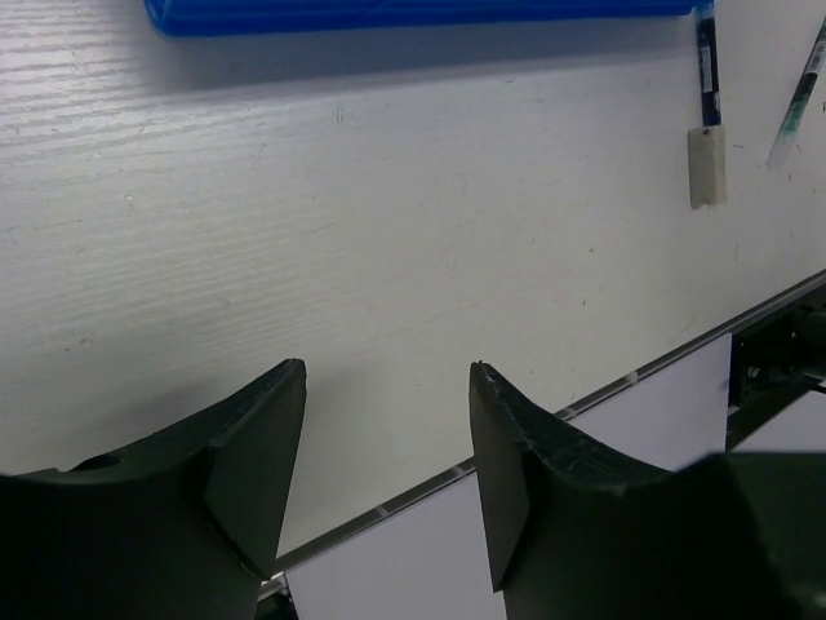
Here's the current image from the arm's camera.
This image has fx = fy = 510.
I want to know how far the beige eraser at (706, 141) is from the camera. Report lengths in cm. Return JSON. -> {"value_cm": 35.0}
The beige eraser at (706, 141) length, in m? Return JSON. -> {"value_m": 0.054}
